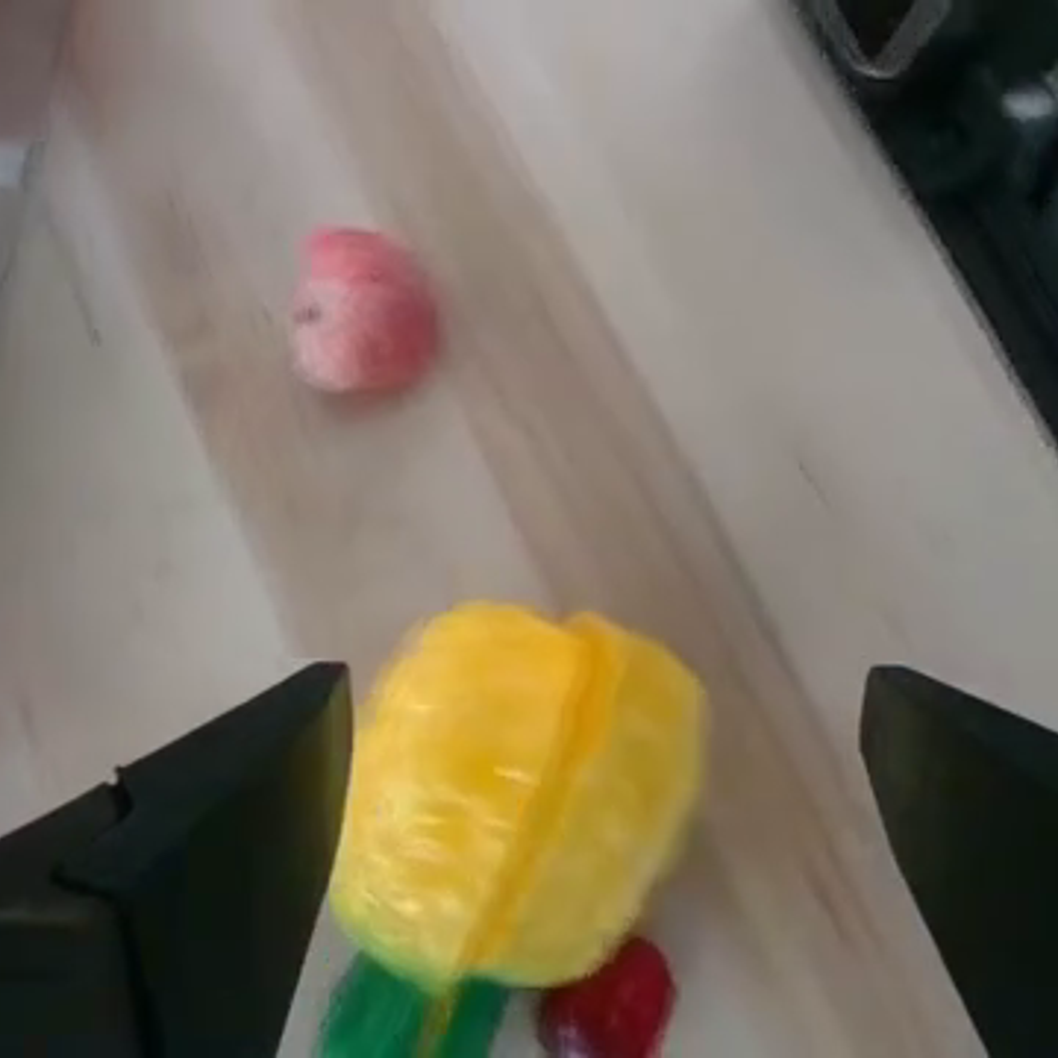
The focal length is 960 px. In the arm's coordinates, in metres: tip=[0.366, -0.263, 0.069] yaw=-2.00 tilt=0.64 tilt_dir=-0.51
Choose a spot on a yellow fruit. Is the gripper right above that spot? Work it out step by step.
Yellow fruit: at (518, 789)
Going straight down, the gripper lands at: (598, 716)
Error right in the image ≈ -0.010 m
Error up in the image ≈ -0.009 m
Image right, in the arm's axes = (cos(yaw), sin(yaw)) = (cos(-2.00), sin(-2.00)) = (-0.416, -0.909)
Image up, in the arm's axes = (-sin(yaw), cos(yaw)) = (0.909, -0.416)
Move = error right × image right + error up × image up = -0.010 × (-0.416, -0.909) + (-0.009) × (0.909, -0.416) = (-0.004, 0.013) m
New position = tip + move = (0.366, -0.263) + (-0.004, 0.013) = (0.362, -0.250) m
Length of the move = √((-0.004)² + 0.013²) = 0.014 m
Lined up (within 0.02 m)? 0.014 < 0.02, so yes
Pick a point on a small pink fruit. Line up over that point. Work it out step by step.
Small pink fruit: at (362, 310)
Going straight down, the gripper lands at: (598, 716)
Error right in the image ≈ -0.035 m
Error up in the image ≈ 0.067 m
Image right, in the arm's axes = (cos(yaw), sin(yaw)) = (cos(-2.00), sin(-2.00)) = (-0.416, -0.909)
Image up, in the arm's axes = (-sin(yaw), cos(yaw)) = (0.909, -0.416)
Move = error right × image right + error up × image up = -0.035 × (-0.416, -0.909) + 0.067 × (0.909, -0.416) = (0.075, 0.004) m
New position = tip + move = (0.366, -0.263) + (0.075, 0.004) = (0.441, -0.259) m
Length of the move = √(0.075² + 0.004²) = 0.075 m
Lined up before the move (within 0.02 m)? 0.075 ≥ 0.02, so no
